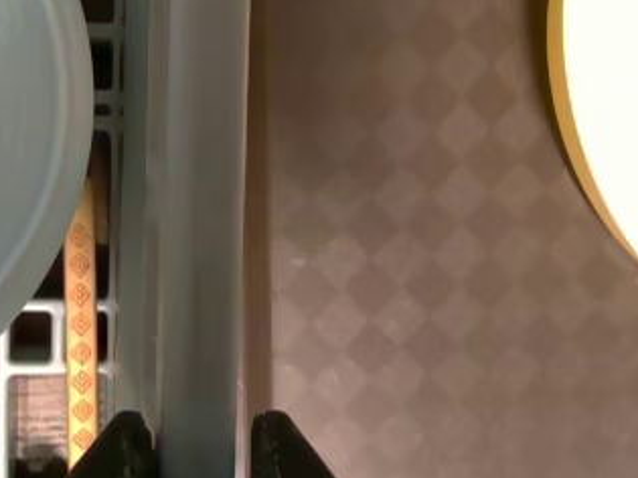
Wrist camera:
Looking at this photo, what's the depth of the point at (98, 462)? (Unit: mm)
74 mm.
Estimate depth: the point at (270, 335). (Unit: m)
0.185 m.
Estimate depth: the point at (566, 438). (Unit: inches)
8.5 in.
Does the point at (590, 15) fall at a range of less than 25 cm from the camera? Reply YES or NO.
YES.
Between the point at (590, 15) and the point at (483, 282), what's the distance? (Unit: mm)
78 mm.
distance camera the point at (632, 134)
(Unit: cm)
20.1 cm.
